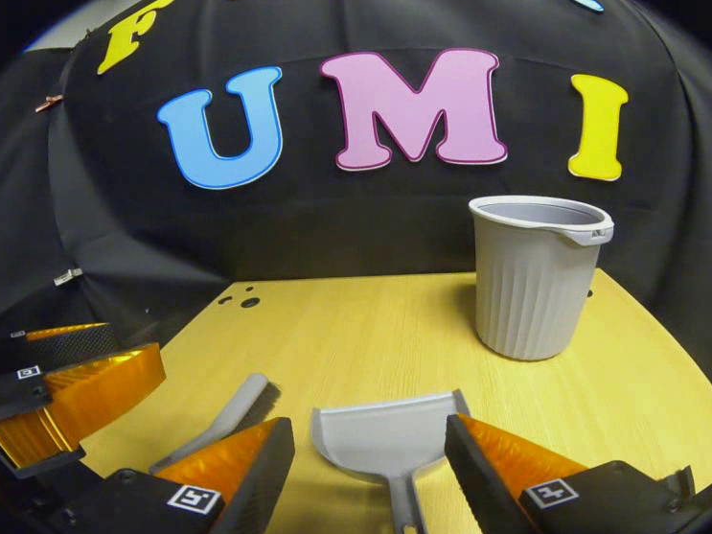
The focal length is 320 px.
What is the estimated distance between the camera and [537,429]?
192 mm

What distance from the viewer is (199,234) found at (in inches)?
24.45

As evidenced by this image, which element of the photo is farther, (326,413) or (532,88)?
(532,88)

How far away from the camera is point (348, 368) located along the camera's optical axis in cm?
32.5

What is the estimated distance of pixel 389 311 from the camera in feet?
1.439

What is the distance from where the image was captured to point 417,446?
207 mm

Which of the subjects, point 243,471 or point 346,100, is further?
point 346,100

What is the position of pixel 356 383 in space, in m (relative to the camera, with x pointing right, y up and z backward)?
(0.000, -0.138, -0.299)

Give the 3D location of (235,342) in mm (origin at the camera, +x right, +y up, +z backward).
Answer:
(-172, -119, -398)

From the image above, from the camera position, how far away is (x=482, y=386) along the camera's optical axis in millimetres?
262

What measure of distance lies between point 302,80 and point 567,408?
642 millimetres

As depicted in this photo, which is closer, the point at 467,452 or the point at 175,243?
the point at 467,452

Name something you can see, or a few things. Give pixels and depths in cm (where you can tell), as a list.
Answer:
- ribbed grey garbage bin (537,275)
- dustpan (383,438): 22.2 cm
- broom (224,419)

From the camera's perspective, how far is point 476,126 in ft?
1.430

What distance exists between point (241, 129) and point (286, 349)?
0.449 meters

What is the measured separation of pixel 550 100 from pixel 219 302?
2.458 ft

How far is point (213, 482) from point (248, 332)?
0.374 metres

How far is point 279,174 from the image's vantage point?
1.759ft
